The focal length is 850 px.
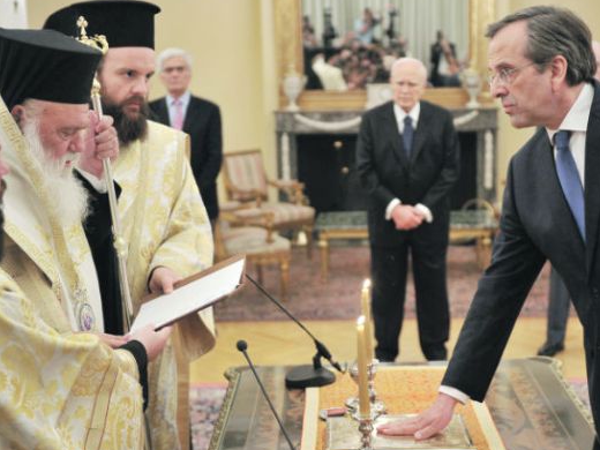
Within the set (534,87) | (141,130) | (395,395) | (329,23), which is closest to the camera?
(534,87)

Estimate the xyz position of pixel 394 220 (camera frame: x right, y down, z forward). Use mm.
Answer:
(558, -24, 5037)

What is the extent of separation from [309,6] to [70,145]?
8129mm

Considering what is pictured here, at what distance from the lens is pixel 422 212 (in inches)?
196

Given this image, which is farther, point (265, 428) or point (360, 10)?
point (360, 10)

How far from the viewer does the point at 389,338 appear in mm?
5129

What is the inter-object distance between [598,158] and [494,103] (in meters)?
8.25

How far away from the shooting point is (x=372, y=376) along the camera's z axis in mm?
2287

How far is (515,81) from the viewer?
2238mm

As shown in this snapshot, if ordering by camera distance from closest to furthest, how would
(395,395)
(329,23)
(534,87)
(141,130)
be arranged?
(534,87) → (395,395) → (141,130) → (329,23)

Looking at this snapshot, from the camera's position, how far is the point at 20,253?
2137 mm

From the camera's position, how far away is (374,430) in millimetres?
2279

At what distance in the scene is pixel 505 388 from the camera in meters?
2.85

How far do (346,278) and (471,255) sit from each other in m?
1.67

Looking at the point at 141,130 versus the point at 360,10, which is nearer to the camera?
the point at 141,130

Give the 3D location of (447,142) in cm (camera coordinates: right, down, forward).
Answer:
(90, -50, 517)

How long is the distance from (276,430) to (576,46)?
1364 mm

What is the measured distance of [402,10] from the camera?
1022cm

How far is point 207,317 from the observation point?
3.23 meters

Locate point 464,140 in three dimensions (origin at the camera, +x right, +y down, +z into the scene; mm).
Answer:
(1973, -1017, 10188)

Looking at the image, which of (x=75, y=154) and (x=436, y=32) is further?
(x=436, y=32)

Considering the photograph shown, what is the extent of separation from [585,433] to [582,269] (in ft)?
1.83

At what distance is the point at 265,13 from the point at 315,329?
186 inches
